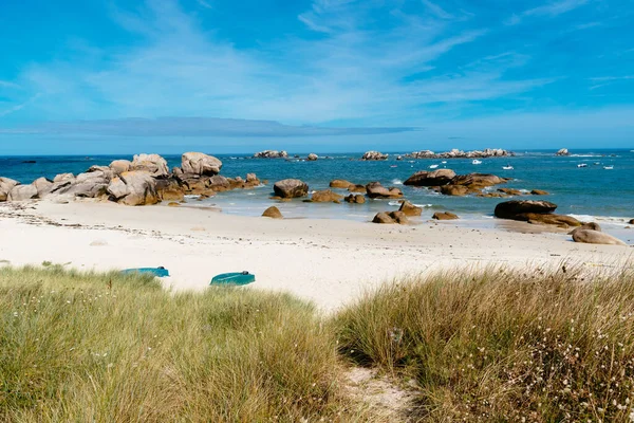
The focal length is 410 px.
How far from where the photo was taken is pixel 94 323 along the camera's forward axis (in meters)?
4.23

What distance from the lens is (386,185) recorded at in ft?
161

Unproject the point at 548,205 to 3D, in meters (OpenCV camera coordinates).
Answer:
(13.16, -0.33, 23.28)

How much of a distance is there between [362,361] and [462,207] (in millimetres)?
27010

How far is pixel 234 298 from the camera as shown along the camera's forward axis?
20.3ft

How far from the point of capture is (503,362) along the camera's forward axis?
3502 millimetres

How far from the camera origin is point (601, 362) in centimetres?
333

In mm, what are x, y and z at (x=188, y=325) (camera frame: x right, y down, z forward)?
(-1477, 1306, 4719)

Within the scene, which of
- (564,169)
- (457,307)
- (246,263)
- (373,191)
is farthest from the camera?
(564,169)

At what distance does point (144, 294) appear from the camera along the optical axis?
6320mm

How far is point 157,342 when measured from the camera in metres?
4.04

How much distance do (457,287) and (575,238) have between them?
15283 millimetres

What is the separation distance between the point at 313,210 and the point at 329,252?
14847mm

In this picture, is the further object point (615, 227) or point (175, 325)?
point (615, 227)

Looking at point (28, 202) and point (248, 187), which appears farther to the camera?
point (248, 187)

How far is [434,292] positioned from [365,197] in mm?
31551

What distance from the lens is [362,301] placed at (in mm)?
5125

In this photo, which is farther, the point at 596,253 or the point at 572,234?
the point at 572,234

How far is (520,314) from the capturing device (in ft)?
13.2

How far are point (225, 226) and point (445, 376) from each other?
61.4ft

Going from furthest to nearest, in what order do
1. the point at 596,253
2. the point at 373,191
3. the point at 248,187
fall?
the point at 248,187 > the point at 373,191 > the point at 596,253

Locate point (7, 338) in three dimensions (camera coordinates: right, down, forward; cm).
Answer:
(-260, 107, 345)

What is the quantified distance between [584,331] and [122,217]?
24.7 metres
